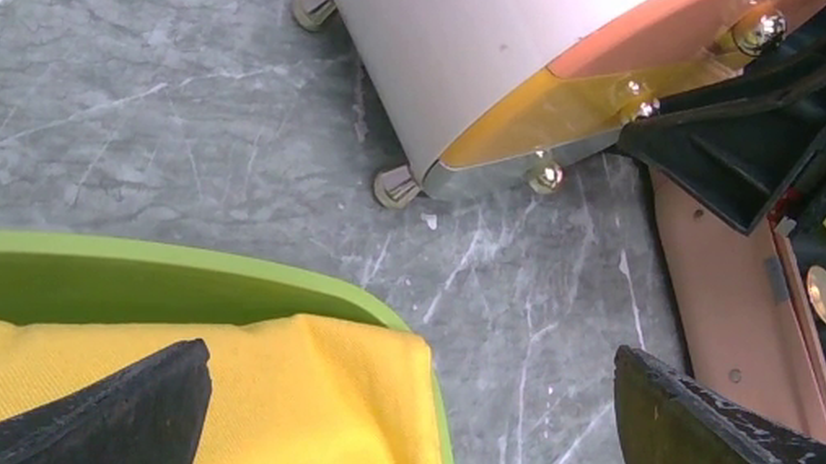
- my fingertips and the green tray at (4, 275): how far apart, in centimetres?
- 17.4 centimetres
